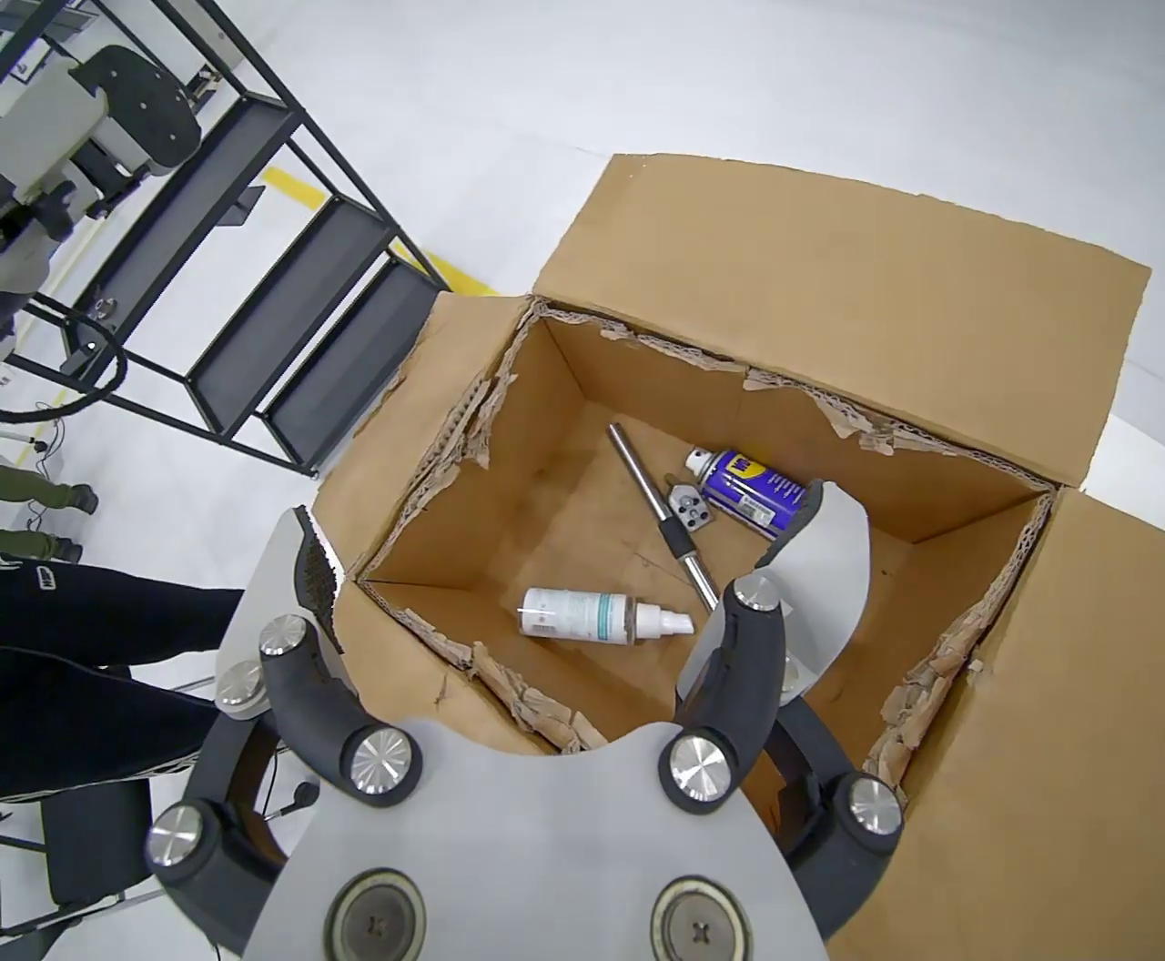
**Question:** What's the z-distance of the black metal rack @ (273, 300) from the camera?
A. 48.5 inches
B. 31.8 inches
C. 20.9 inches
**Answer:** A

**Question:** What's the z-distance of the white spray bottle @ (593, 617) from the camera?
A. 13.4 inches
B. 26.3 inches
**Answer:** A

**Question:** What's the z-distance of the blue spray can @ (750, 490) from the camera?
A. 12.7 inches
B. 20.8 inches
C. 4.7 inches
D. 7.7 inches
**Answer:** A

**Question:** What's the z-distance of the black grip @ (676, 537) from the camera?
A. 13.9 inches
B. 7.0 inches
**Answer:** A

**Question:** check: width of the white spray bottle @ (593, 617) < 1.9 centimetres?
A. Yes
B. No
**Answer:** B

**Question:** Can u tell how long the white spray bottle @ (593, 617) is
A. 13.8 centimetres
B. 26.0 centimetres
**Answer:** A

